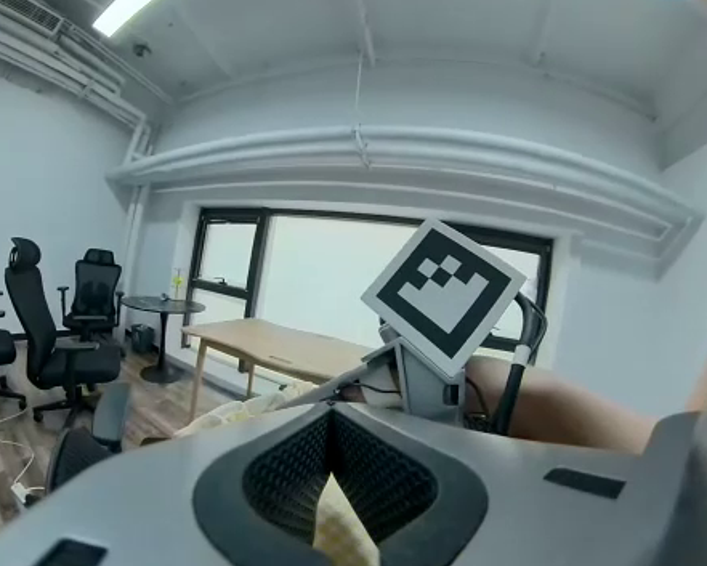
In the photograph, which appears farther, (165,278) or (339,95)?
(165,278)

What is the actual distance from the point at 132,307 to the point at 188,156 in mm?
1431

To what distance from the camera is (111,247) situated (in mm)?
2275

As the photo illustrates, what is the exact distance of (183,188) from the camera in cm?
239.1

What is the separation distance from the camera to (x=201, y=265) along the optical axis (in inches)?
105.81

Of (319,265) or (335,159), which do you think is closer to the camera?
(335,159)

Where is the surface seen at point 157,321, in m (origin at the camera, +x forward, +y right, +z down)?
(2.468, -2.457, 0.483)

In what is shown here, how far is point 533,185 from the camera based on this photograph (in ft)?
5.066

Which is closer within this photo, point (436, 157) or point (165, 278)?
point (436, 157)

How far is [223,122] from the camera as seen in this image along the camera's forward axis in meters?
2.212

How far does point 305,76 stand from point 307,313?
2491 mm

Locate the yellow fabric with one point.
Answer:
(350, 557)

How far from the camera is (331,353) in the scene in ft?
4.937

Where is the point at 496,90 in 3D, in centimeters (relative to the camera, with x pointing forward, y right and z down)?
(168.8, 130.1, -169.5)

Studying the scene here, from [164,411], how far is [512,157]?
3.091m

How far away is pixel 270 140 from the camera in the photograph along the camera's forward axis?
149.6cm

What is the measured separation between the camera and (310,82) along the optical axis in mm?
2030

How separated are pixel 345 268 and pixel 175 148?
8.728 ft
